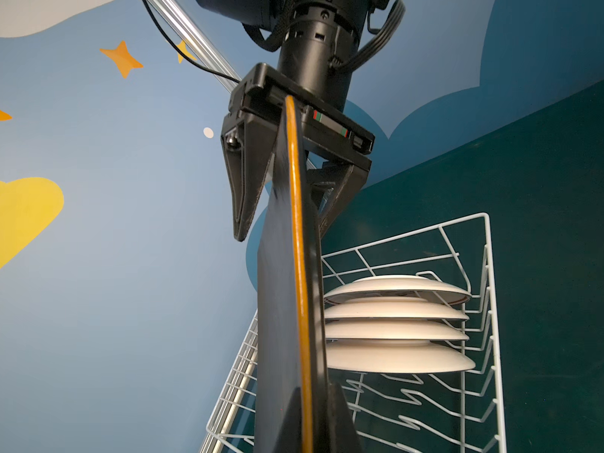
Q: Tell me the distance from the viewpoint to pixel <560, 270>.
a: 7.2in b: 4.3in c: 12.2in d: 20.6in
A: c
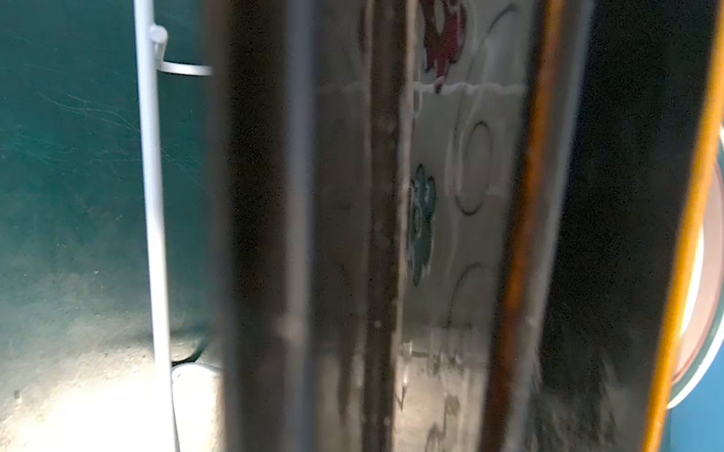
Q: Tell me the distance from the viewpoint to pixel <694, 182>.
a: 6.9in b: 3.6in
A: b
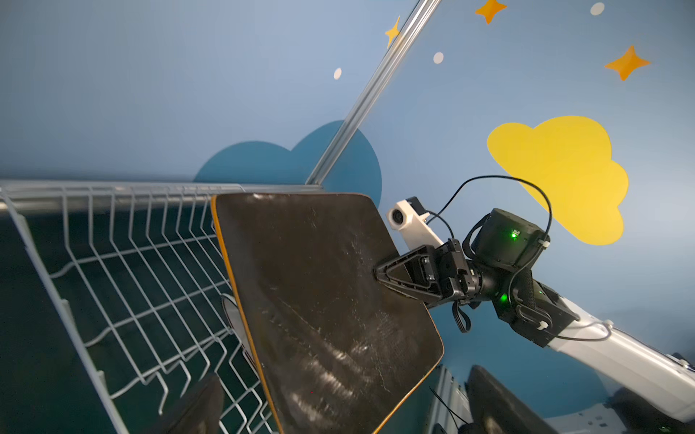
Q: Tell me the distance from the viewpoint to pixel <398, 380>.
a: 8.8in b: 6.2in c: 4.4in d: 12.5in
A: a
